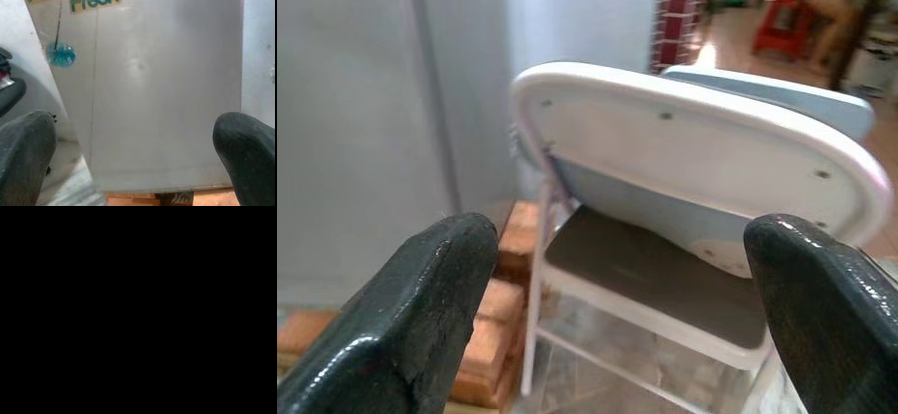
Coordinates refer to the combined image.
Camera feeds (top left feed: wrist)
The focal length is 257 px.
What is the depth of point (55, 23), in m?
0.605
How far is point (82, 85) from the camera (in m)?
0.694
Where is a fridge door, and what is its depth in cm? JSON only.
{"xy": [164, 72], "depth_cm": 62.6}
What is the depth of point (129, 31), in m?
0.590
